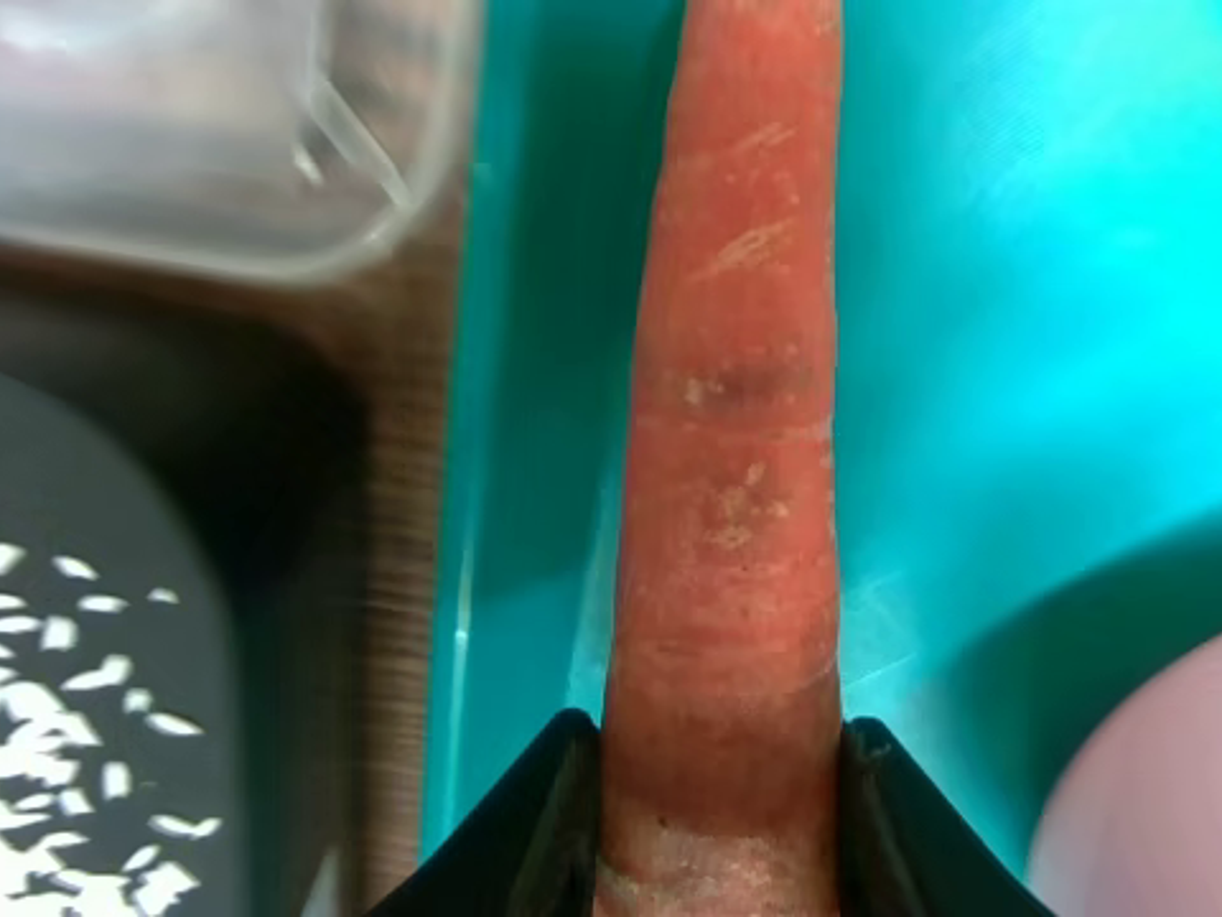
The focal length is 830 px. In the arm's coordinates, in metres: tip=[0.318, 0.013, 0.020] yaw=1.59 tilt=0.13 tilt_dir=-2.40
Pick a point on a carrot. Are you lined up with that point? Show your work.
Carrot: pixel (721, 699)
Going straight down, the gripper lands at: (712, 753)
Offset right in the picture ≈ 0.002 m
Offset up in the picture ≈ 0.017 m
Picture right, in the arm's axes = (cos(yaw), sin(yaw)) = (cos(1.59), sin(1.59)) = (-0.019, 1.000)
Picture up, in the arm's axes = (-sin(yaw), cos(yaw)) = (-1.000, -0.019)
Move = offset right * picture right + offset up * picture up = 0.002 * (-0.019, 1.000) + 0.017 * (-1.000, -0.019) = (-0.017, 0.002) m
Target = tip + move = (0.318, 0.013) + (-0.017, 0.002) = (0.301, 0.015) m
Length of the move = sqrt((-0.017)^2 + 0.002^2) = 0.017 m
Lined up (within 0.02 m)? 0.017 < 0.02, so yes
